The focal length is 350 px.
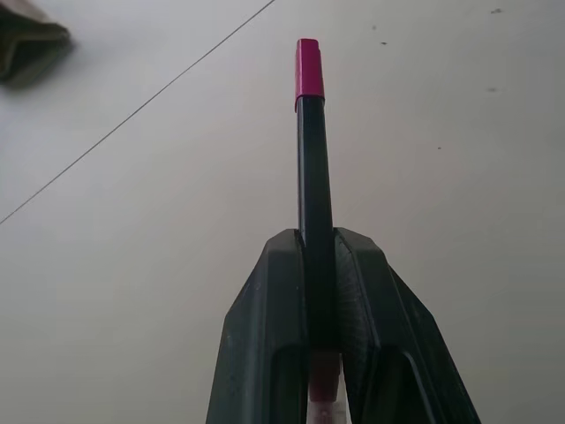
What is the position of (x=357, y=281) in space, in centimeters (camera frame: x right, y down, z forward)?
(1.5, 1.3, 6.8)

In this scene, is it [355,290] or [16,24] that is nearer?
[355,290]

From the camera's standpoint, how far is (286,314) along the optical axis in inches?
2.37

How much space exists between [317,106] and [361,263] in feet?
0.187

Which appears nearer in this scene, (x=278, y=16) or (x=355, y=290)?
(x=355, y=290)

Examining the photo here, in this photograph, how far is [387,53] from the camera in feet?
0.748

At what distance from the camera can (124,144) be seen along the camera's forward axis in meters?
0.238

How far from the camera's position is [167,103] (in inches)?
9.87

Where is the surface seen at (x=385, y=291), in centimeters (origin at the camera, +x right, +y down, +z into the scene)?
(2.0, 1.5, 6.6)

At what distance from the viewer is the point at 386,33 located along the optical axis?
23.9 centimetres

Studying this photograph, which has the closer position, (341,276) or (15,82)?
(341,276)

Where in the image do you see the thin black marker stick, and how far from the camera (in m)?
[314,176], 0.097 m

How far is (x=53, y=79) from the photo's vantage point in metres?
0.300

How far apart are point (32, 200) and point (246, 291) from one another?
0.226 metres

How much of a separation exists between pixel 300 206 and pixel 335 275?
2.2cm

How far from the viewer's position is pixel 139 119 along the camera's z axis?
24.9cm

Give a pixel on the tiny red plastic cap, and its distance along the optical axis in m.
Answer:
(309, 70), 0.114 m

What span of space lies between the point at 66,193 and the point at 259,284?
0.210m

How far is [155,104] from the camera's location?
0.830 ft
